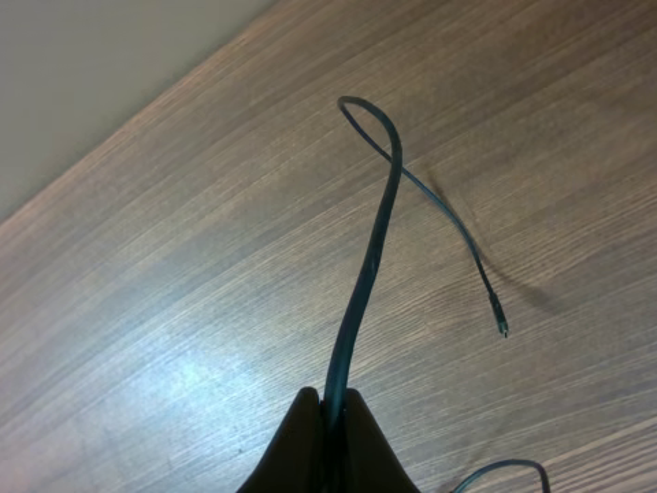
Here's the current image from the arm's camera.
How much distance separates the camera from the point at (559, 195)? A rough figure will do. Answer: 0.36 meters
Which is more close to camera, the point at (252, 214) or the point at (418, 212)? Answer: The point at (418, 212)
From where this photo was taken, how far away is the point at (605, 66)? A rough figure will do. Answer: 0.36 meters
Estimate the distance between the camera and the point at (55, 370). A rough figure will do. Answer: 0.52 meters
the depth at the point at (639, 419)? A rough figure will do. Answer: 0.32 meters
Let me know the depth of the point at (383, 70). A rough figure will do. Answer: 0.43 meters
Not the pixel distance, the real one: how far is the point at (55, 370) from the point at (605, 66)? A rough figure will do. Answer: 0.64 meters
